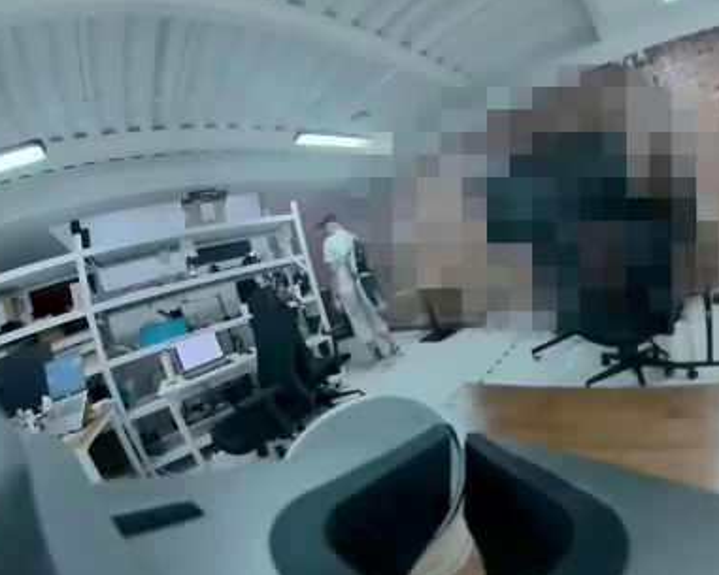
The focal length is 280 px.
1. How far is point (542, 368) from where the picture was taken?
181 cm
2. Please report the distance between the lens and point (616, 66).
143 cm
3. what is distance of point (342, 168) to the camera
394 cm
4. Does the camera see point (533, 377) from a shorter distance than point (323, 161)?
yes
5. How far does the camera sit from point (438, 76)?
229 cm
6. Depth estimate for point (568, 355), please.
180 cm
